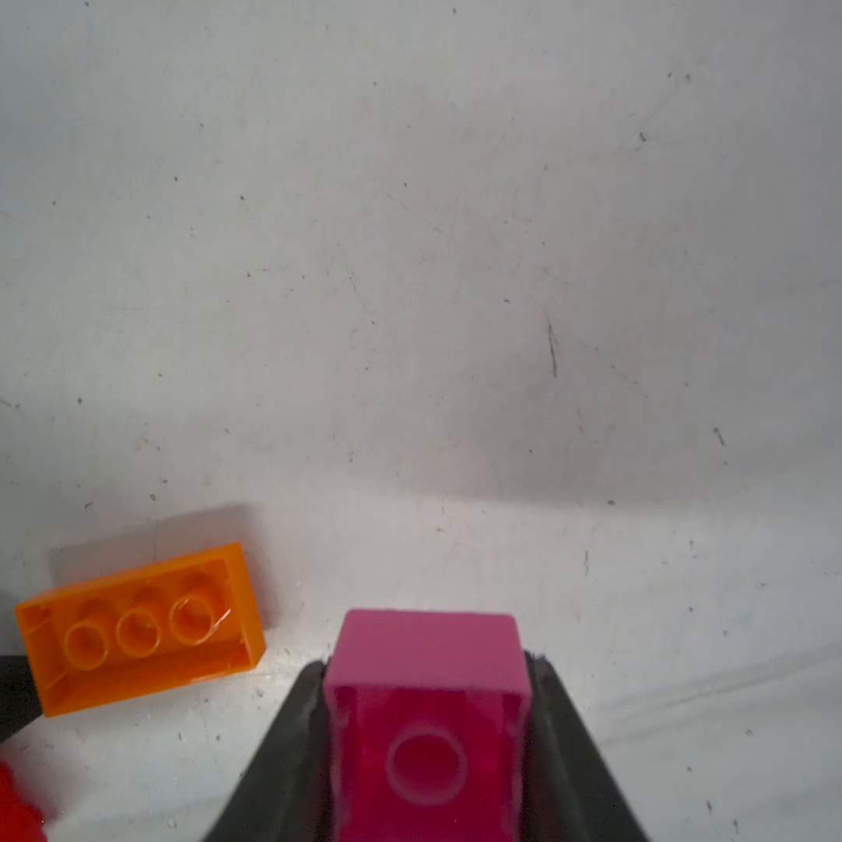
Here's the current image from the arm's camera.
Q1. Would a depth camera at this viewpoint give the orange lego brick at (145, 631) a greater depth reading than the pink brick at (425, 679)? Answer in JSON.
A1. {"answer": "yes"}

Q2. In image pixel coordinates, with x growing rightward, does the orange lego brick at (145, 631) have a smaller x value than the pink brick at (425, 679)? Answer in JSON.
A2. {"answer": "yes"}

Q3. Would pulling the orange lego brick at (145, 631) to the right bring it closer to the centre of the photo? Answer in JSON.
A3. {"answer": "yes"}

